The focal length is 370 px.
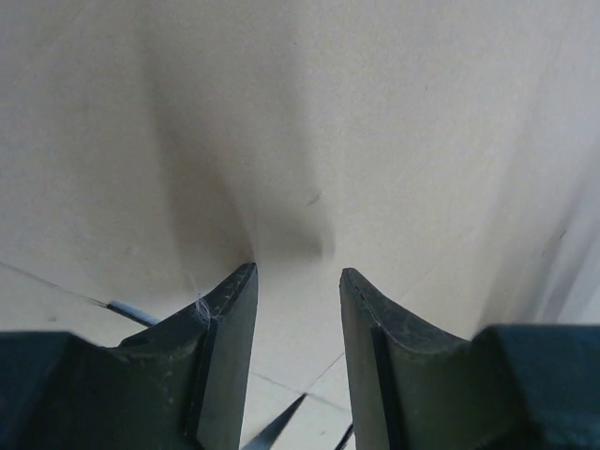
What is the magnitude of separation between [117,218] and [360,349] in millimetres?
87

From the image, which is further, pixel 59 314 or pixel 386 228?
pixel 386 228

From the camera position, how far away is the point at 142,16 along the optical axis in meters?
0.10

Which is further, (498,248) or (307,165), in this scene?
(498,248)

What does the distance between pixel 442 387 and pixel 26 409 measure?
47mm

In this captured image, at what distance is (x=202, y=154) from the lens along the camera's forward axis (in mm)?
121

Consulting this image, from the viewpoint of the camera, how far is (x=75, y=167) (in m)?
0.11

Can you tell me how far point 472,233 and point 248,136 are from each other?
0.14m

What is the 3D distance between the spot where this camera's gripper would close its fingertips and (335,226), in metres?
0.03

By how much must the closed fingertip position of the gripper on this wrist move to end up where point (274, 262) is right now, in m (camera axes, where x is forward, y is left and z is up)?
(0.003, 0.009, 0.002)

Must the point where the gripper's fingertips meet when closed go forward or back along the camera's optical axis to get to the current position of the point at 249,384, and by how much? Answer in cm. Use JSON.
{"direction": "forward", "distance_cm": 3.4}

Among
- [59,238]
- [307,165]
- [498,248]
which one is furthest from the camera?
[498,248]

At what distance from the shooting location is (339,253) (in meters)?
0.17

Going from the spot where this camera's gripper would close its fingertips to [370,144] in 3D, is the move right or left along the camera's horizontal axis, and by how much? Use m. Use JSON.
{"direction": "right", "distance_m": 0.030}

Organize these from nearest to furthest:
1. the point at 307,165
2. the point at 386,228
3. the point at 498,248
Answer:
the point at 307,165 < the point at 386,228 < the point at 498,248

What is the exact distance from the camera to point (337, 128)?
0.442 feet

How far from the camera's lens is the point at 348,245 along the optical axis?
164 mm

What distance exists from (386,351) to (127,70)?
98 mm

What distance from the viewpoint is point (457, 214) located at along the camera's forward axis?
18.2 centimetres

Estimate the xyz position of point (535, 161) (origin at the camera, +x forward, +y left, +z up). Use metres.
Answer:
(0.187, -0.121, 0.033)

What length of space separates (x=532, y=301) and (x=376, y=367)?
23.5cm

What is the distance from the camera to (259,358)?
177 mm

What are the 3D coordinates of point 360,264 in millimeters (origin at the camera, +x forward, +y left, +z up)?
(173, -28, -18)

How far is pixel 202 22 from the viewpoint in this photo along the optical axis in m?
0.10

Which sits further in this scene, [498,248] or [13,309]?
[498,248]

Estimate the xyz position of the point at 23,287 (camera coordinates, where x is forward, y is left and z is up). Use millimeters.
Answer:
(118, 90, -20)

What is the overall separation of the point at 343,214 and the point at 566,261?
19.3cm
